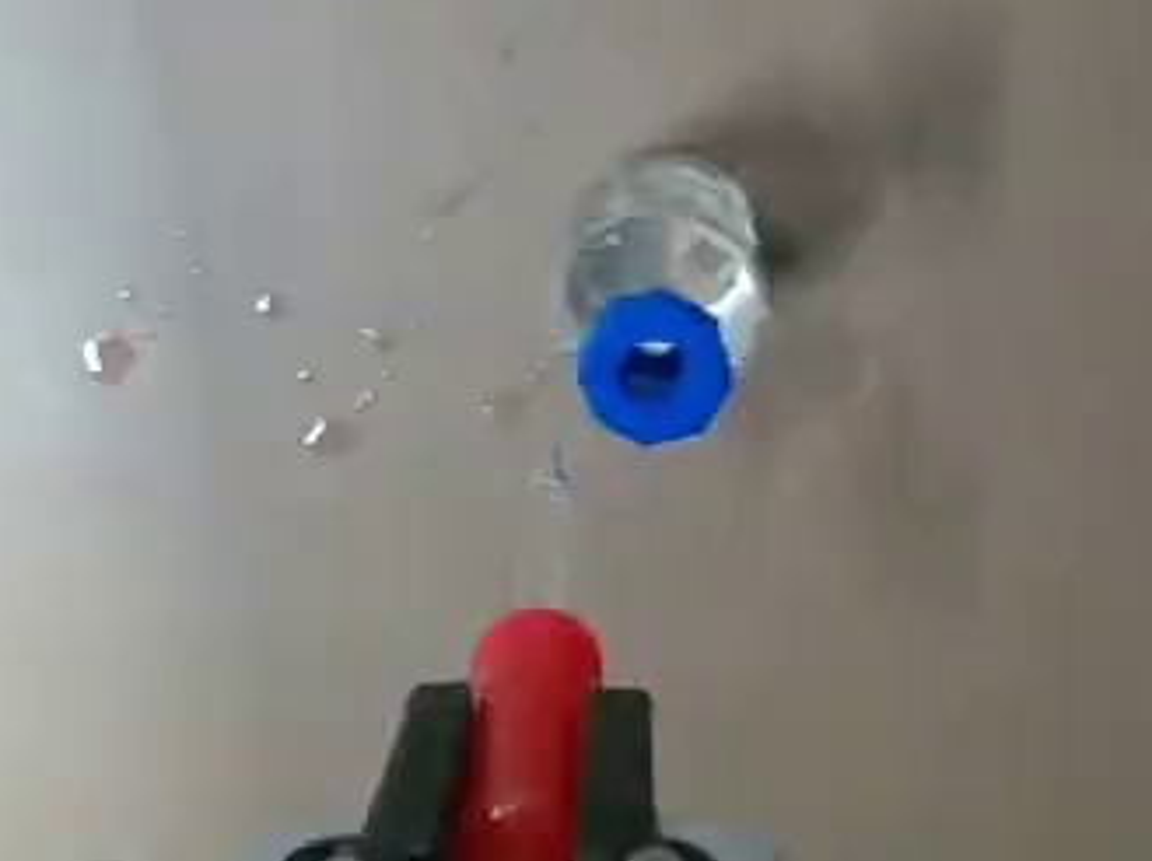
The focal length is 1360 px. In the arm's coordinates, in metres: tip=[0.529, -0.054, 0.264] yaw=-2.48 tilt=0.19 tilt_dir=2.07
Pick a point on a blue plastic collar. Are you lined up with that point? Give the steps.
Blue plastic collar: pixel (667, 306)
Where the gripper would land: (596, 302)
Error right in the image ≈ 0.016 m
Error up in the image ≈ 0.000 m
Image right, in the arm's axes = (cos(yaw), sin(yaw)) = (cos(-2.48), sin(-2.48)) = (-0.789, -0.614)
Image up, in the arm's axes = (-sin(yaw), cos(yaw)) = (0.614, -0.789)
Move = error right · image right + error up · image up = 0.016 · (-0.789, -0.614) + 0.000 · (0.614, -0.789) = (-0.013, -0.010) m
New position = tip + move = (0.529, -0.054) + (-0.013, -0.010) = (0.516, -0.064) m
Distance to move = √((-0.013)² + (-0.010)²) = 0.016 m
Lined up (within 0.02 m)? 0.016 < 0.02, so yes
